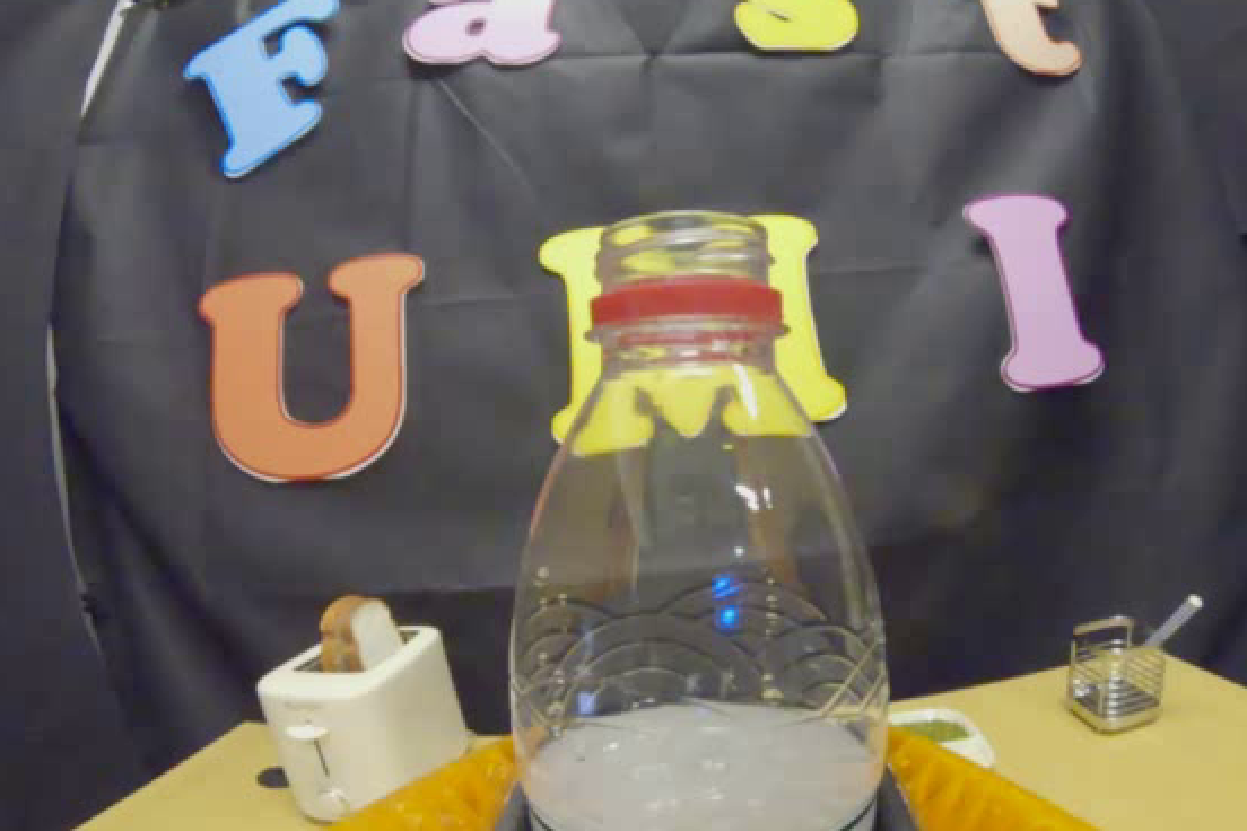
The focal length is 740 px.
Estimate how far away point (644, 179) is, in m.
0.866
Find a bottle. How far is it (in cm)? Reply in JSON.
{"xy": [701, 631], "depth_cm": 9.3}
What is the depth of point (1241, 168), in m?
0.855
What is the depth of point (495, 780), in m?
0.120
